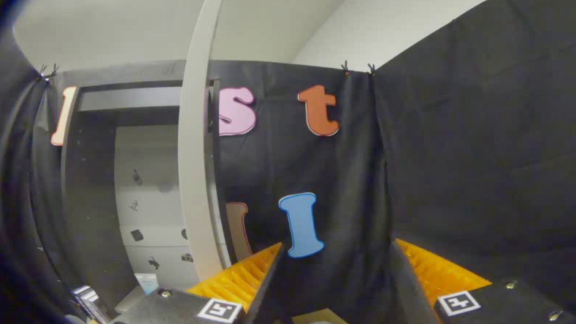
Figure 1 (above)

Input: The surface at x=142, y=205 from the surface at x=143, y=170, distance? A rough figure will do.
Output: Around 13 centimetres.
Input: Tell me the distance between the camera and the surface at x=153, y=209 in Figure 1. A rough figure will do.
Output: Around 70 centimetres.
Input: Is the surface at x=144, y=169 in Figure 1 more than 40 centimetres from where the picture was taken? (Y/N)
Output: Y.
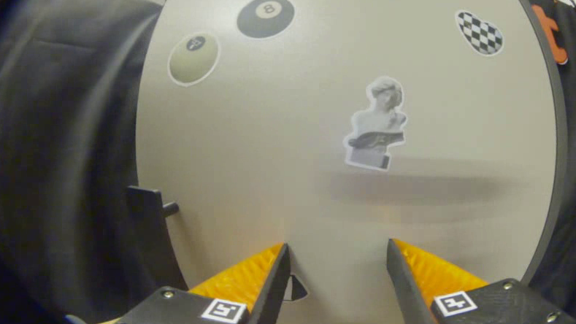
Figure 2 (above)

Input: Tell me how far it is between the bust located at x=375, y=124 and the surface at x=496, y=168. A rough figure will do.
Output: Around 10 centimetres.
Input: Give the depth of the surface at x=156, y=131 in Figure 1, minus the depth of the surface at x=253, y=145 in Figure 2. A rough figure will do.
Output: 62 centimetres.
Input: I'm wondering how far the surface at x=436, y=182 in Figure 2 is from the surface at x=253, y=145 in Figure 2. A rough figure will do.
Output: Around 12 centimetres.
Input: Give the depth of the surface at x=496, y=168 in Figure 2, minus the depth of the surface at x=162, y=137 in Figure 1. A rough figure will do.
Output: -66 centimetres.
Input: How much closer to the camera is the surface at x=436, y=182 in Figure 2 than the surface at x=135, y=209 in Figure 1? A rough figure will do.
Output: 55 centimetres.
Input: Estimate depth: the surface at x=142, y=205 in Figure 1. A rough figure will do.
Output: Around 69 centimetres.
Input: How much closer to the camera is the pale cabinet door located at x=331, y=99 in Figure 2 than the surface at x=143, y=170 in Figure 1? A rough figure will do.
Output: 59 centimetres.
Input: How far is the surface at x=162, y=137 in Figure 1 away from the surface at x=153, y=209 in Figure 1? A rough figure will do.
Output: Around 28 centimetres.
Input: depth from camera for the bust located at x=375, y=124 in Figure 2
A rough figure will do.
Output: Around 13 centimetres.
